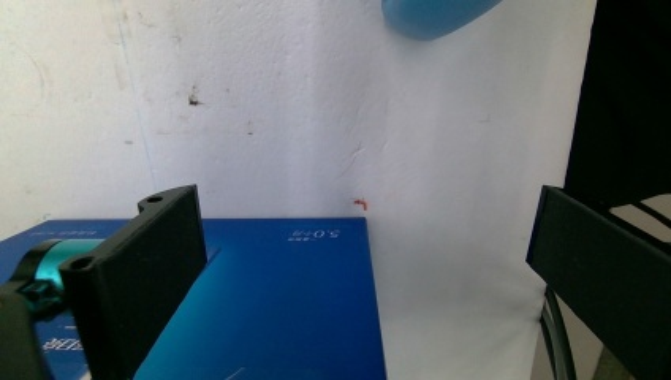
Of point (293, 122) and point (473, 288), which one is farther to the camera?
point (473, 288)

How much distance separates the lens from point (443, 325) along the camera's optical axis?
11.21 inches

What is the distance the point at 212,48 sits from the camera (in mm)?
222

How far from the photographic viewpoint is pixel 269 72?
225mm

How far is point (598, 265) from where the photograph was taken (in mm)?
78

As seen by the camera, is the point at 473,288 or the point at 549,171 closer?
the point at 549,171

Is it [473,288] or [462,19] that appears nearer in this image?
[462,19]

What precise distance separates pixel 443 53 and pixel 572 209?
164 millimetres

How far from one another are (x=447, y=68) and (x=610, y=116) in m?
0.19

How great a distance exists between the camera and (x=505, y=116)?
231 mm

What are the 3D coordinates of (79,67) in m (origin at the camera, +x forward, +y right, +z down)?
(0.228, -0.171, -0.082)

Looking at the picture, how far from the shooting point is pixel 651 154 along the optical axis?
312 millimetres

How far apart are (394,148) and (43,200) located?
265mm

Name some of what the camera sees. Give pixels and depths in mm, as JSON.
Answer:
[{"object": "box", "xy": [277, 303], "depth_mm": 162}]

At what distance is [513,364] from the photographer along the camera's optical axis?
0.30 m

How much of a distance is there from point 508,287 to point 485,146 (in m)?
0.12

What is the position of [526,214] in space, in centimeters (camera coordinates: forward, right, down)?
(25.3, 14.1, 1.8)

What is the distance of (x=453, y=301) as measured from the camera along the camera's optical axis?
0.28 m
